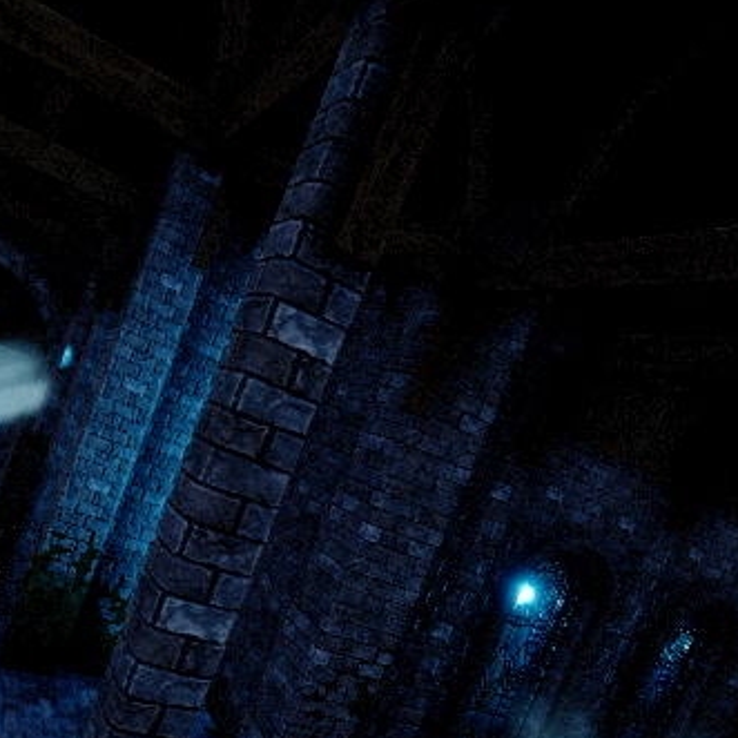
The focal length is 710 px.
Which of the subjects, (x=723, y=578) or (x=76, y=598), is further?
(x=723, y=578)

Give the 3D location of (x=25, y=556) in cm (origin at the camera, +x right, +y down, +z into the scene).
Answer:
(-566, 305, 1071)

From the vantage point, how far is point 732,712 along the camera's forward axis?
1198cm

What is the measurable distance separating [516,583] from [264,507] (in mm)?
6453

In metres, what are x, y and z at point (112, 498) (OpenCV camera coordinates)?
(-3.65, 1.83, 9.55)

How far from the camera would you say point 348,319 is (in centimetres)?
391

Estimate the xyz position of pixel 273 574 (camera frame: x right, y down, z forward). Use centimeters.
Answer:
(-146, 311, 1031)

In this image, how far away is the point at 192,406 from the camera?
1035cm

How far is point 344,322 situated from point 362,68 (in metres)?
1.21

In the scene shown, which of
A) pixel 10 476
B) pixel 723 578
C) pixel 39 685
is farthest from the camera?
pixel 10 476

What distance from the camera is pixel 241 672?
32.5 ft

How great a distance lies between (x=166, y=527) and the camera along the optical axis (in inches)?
147

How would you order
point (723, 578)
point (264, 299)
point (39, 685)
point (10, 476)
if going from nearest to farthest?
point (264, 299) < point (39, 685) < point (723, 578) < point (10, 476)

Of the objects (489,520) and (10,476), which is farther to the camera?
(10,476)

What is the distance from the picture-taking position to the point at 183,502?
3.64 metres

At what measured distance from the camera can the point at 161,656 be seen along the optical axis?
3486 mm

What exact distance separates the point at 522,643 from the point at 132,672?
8063 millimetres

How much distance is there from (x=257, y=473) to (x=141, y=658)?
1.17 m

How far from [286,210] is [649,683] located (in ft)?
35.9

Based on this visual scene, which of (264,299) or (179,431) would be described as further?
(179,431)

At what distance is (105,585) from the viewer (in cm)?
983

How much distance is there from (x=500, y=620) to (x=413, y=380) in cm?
356

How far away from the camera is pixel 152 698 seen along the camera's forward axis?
11.4 feet
